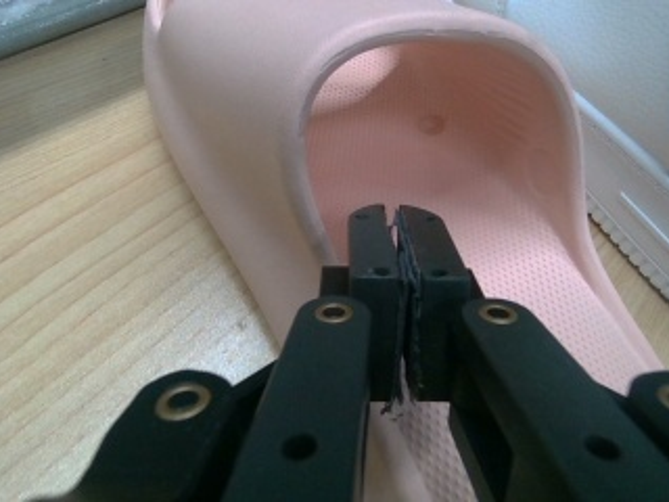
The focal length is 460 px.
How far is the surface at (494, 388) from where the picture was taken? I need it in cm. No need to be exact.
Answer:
It's about 6 cm away.
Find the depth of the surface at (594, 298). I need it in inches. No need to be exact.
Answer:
That's 5 in.
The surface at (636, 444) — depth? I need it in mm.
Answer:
The camera is 47 mm from the surface at (636, 444).
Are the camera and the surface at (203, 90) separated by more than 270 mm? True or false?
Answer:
false
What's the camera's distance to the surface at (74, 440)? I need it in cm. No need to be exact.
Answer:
About 12 cm from the camera.
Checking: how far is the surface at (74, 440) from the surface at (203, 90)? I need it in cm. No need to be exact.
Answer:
Roughly 10 cm in a straight line.
